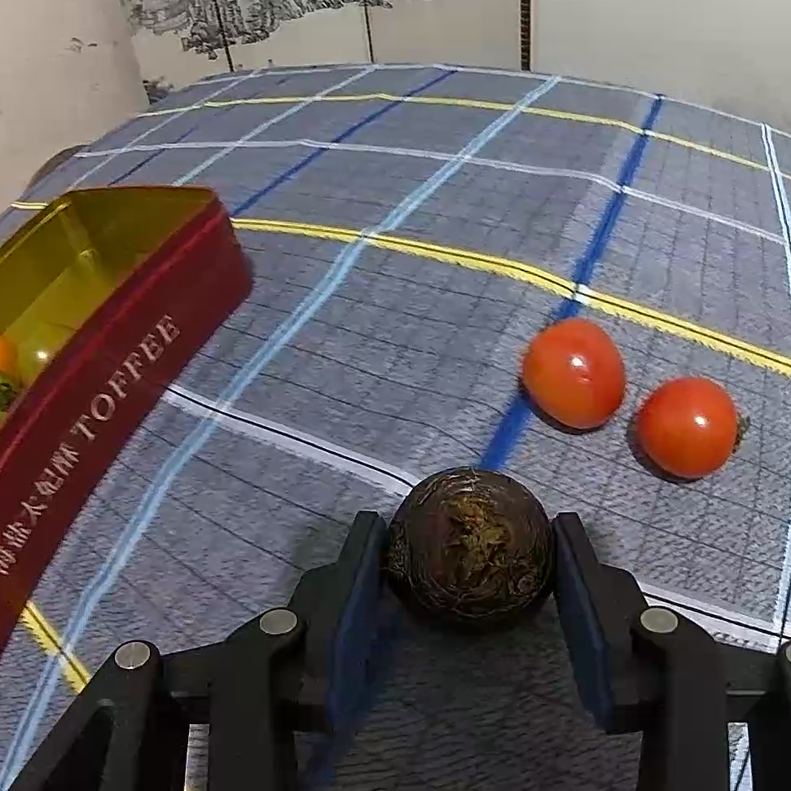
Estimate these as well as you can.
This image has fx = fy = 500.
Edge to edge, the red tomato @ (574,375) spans 33mm.
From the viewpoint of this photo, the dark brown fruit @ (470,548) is 99mm away.
